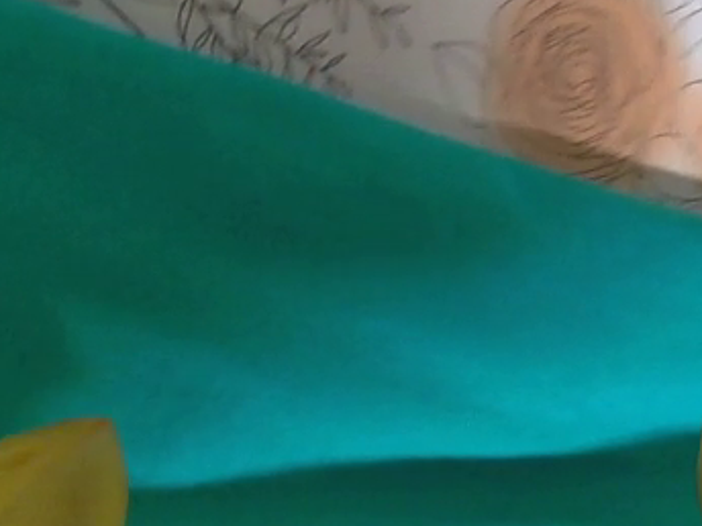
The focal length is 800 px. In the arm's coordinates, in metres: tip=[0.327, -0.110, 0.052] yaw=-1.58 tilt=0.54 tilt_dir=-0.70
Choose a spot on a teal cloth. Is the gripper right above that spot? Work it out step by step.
Teal cloth: pixel (411, 372)
Where the gripper would land: (334, 368)
Gap right in the picture ≈ 0.013 m
Gap up in the picture ≈ -0.002 m
Picture right, in the arm's axes = (cos(yaw), sin(yaw)) = (cos(-1.58), sin(-1.58)) = (-0.009, -1.000)
Picture up, in the arm's axes = (-sin(yaw), cos(yaw)) = (1.000, -0.009)
Move = gap right × picture right + gap up × picture up = 0.013 × (-0.009, -1.000) + (-0.002) × (1.000, -0.009) = (-0.002, -0.013) m
Goal = tip + move = (0.327, -0.110) + (-0.002, -0.013) = (0.325, -0.123) m
Length of the move = √((-0.002)² + (-0.013)²) = 0.013 m
Lined up (within 0.02 m)? 0.013 < 0.02, so yes
